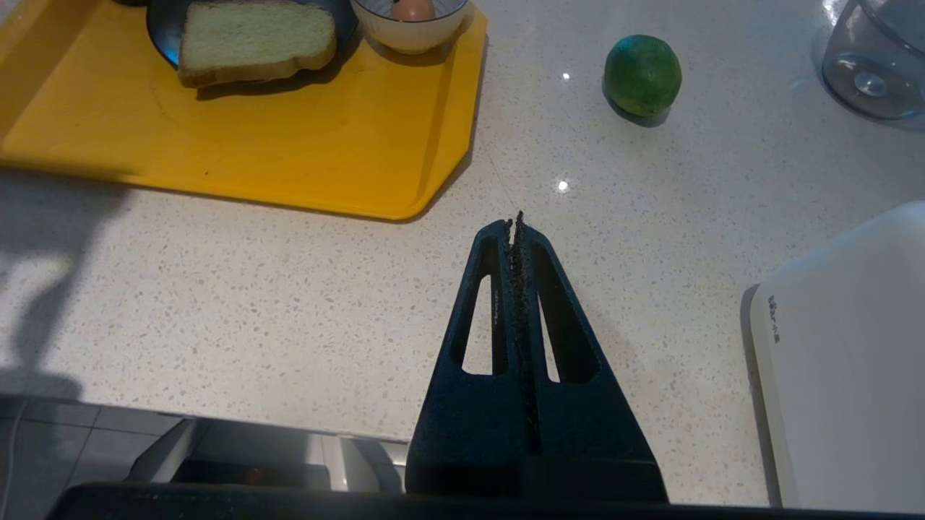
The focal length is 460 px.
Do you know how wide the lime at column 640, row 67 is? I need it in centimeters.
approx. 6.8 centimeters
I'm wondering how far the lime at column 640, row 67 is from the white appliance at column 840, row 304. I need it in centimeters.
approx. 24.1 centimeters
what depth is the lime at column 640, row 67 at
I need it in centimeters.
approx. 39.2 centimeters
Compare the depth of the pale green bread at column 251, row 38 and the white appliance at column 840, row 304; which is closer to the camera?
the white appliance
